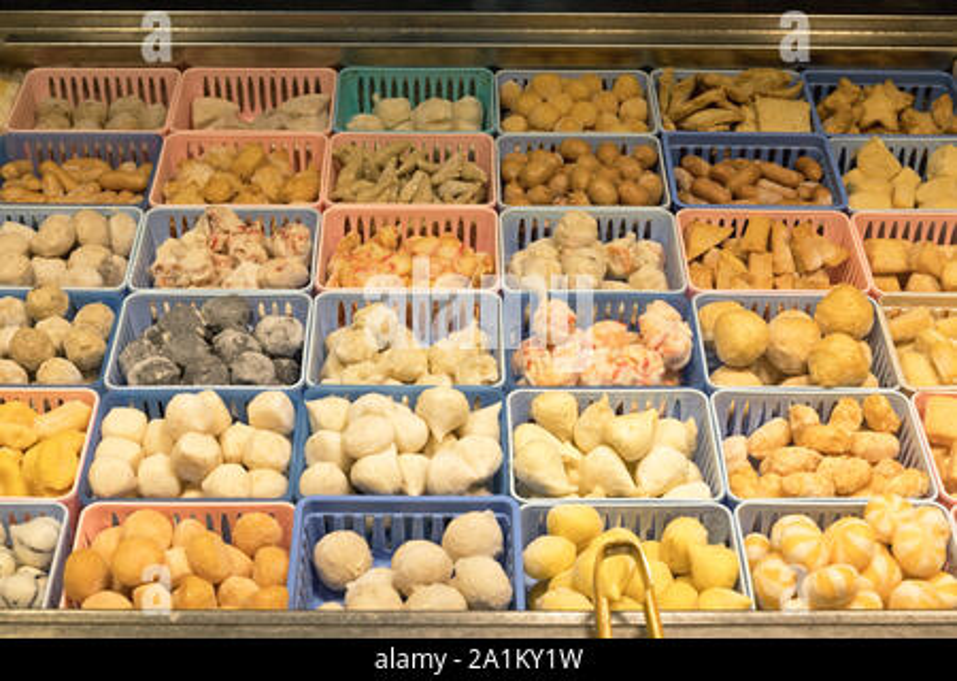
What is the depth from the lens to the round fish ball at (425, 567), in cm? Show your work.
Edges: (390, 567), (453, 567)
Actual size across the line of sight ≈ 10.5 cm
Apparent size = 453 - 390 = 63 px
Focal length ≈ 1040 px
Depth = focal length · actual size / apparent size = 1040 · 10.5 / 63 = 173.3 cm
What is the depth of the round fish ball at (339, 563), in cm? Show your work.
Edges: (312, 560), (373, 560)
Actual size across the line of sight ≈ 10.4 cm
Apparent size = 373 - 312 = 61 px
Depth = focal length · actual size / apparent size = 1040 · 10.4 / 61 = 177.3 cm
